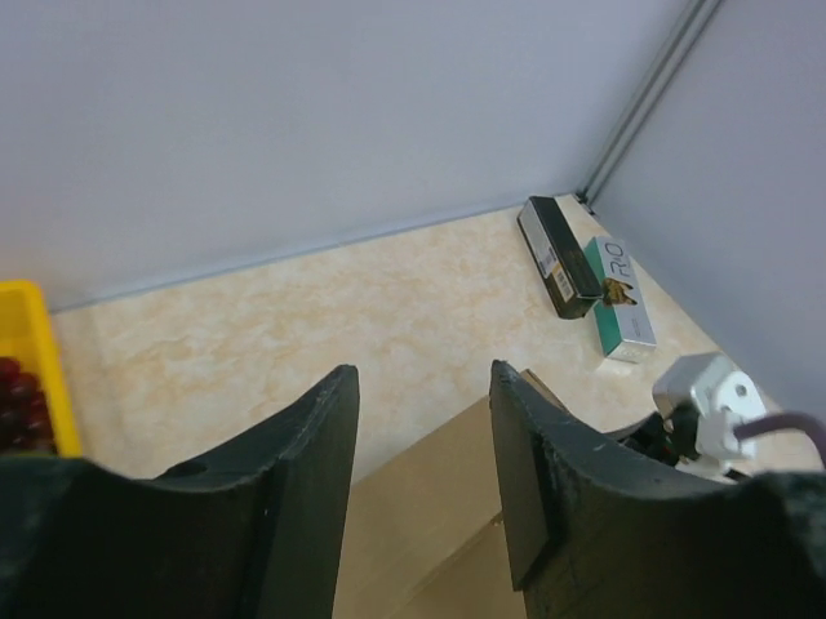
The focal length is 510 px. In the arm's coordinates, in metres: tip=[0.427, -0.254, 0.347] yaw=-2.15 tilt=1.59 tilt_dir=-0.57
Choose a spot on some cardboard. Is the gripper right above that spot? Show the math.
Cardboard: pixel (422, 548)
Where the gripper would land: (354, 539)
Error right in the image ~ 0.035 m
Error up in the image ~ -0.003 m
Image right, in the arm's axes = (cos(yaw), sin(yaw)) = (cos(-2.15), sin(-2.15)) = (-0.547, -0.837)
Image up, in the arm's axes = (-sin(yaw), cos(yaw)) = (0.837, -0.547)
Move = error right * image right + error up * image up = 0.035 * (-0.547, -0.837) + (-0.003) * (0.837, -0.547) = (-0.022, -0.028) m
Target = tip + move = (0.427, -0.254) + (-0.022, -0.028) = (0.405, -0.282) m
Distance to move = sqrt((-0.022)**2 + (-0.028)**2) = 0.036 m
Lined up (within 0.02 m)? 0.036 >= 0.02, so no
